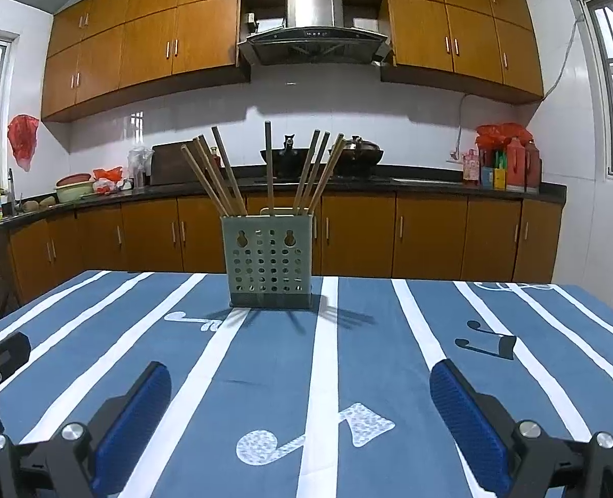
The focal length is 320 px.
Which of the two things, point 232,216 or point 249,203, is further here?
point 249,203

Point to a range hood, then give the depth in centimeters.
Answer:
(313,30), 142.7 centimeters

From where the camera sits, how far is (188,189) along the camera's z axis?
1.548 m

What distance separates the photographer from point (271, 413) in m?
0.253

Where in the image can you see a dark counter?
[431,184]

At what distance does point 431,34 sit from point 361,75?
0.582 m

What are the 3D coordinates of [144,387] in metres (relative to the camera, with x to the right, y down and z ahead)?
(-0.056, 0.046, 0.090)

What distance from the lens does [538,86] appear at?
1502mm

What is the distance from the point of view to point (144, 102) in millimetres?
1962

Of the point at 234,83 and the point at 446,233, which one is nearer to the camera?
the point at 446,233

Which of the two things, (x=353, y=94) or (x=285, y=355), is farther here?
(x=353, y=94)

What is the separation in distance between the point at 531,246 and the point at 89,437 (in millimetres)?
2077

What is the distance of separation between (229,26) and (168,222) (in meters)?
1.225

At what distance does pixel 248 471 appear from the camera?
18.8 cm

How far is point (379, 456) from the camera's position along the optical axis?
20.1 centimetres

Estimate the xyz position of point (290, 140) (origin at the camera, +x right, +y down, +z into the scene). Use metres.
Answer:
(-0.086, -0.604, 1.676)

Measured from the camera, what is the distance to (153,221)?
5.197 feet

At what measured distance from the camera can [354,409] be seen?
258 mm

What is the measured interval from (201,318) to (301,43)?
169.9 cm
